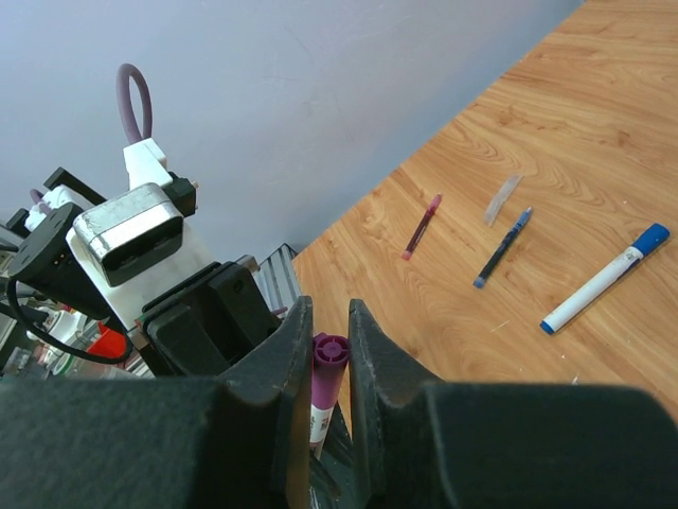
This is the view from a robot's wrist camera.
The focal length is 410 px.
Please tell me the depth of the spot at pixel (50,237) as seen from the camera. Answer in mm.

240 mm

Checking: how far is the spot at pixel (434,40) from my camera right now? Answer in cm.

70 cm

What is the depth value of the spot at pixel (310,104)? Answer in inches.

28 in

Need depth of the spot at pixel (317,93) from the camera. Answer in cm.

70 cm

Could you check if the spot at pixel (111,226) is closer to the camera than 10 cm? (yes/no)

no

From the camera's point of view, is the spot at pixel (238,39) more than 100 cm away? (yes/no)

no

